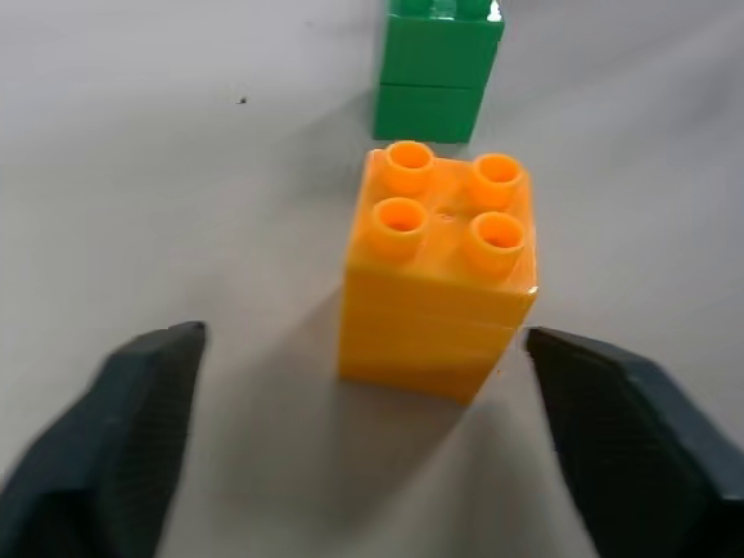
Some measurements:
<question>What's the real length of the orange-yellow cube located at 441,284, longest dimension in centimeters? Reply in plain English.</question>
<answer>From one end to the other, the orange-yellow cube located at 441,284 is roughly 4.7 cm.</answer>
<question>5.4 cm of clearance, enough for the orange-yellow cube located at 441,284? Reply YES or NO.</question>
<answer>YES</answer>
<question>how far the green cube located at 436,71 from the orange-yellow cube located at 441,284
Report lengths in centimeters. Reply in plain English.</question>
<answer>Measured point to point, the green cube located at 436,71 and the orange-yellow cube located at 441,284 are 8.6 cm apart.</answer>
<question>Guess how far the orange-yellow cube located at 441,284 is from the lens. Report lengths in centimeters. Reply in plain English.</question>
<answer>From the look of it, the orange-yellow cube located at 441,284 is 8.4 cm from the camera.</answer>
